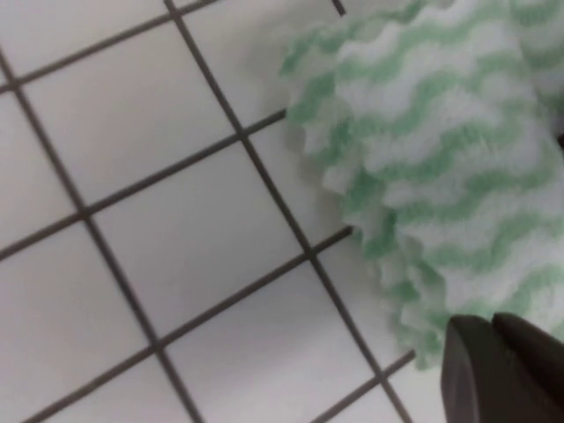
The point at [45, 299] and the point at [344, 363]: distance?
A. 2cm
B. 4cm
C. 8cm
C.
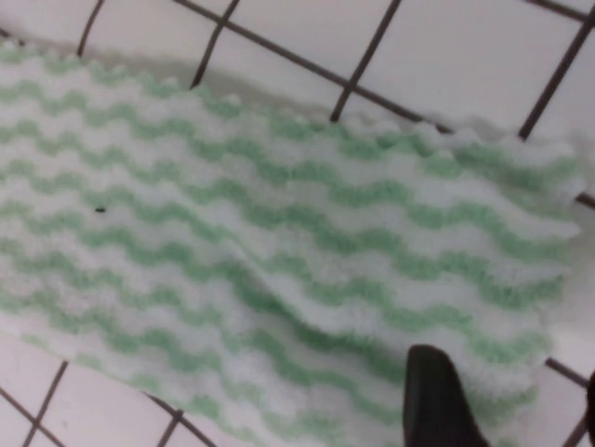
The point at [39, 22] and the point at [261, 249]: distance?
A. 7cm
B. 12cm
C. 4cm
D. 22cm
B.
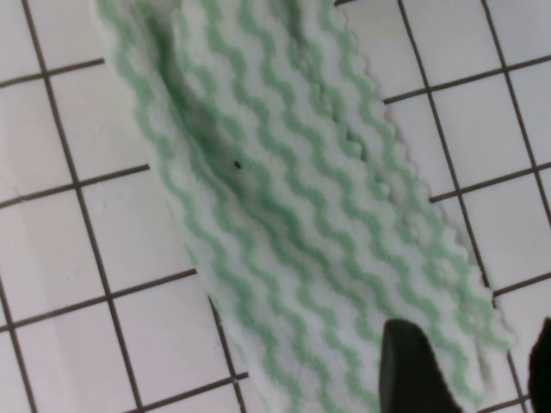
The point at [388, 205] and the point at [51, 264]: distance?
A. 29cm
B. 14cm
B.
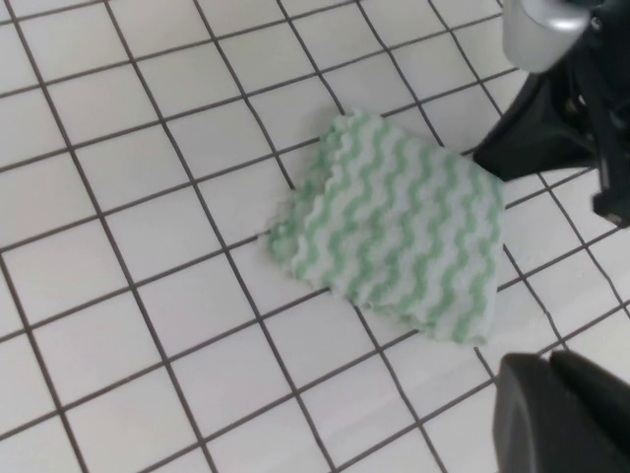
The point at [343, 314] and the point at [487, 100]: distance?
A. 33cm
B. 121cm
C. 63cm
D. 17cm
D.
